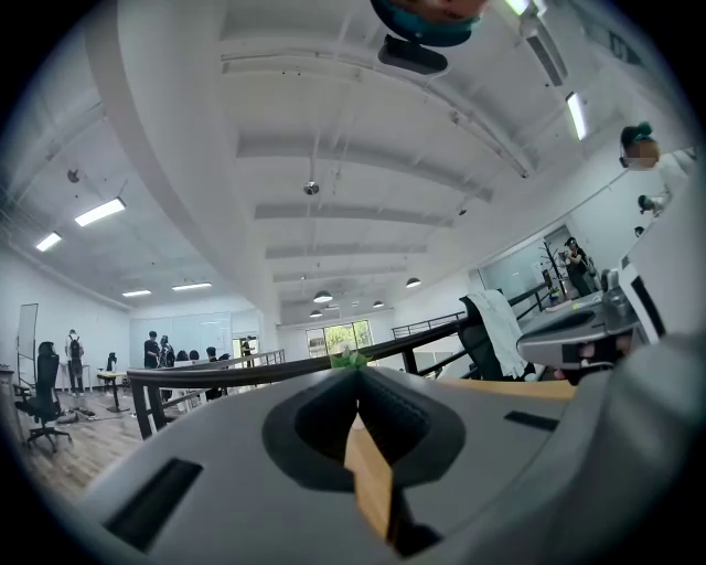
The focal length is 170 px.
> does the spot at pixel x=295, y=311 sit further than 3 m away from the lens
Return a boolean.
true
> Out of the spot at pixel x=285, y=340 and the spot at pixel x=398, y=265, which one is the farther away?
I think the spot at pixel x=398, y=265.
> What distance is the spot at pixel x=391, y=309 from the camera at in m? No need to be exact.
Roughly 6.7 m from the viewpoint.
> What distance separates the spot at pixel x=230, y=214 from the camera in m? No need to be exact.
Maybe 2.0 m.
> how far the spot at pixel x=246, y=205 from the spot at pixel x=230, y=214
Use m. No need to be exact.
The distance is about 0.9 m.
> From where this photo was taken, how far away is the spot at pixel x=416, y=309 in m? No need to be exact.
Depth: 6.0 m.
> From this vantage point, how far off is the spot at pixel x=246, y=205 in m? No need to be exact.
Looks like 2.7 m.
